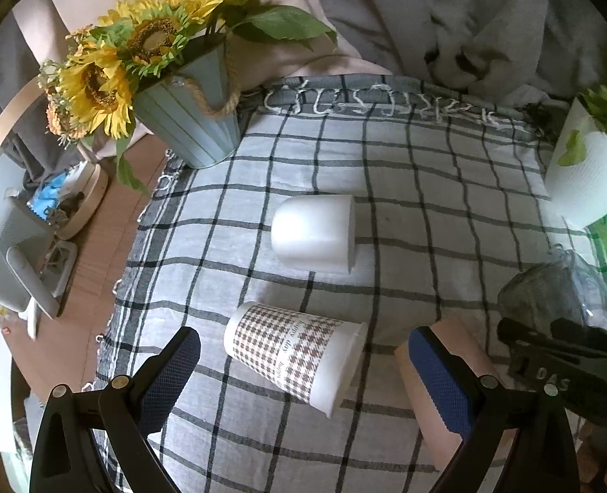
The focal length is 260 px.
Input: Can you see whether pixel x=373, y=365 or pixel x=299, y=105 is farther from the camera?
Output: Pixel x=299, y=105.
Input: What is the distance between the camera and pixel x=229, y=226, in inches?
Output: 11.0 inches.
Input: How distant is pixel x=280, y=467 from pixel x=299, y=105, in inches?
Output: 17.9 inches.
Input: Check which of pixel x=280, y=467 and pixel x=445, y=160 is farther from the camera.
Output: Pixel x=445, y=160.
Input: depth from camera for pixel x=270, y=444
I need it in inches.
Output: 6.7 inches.
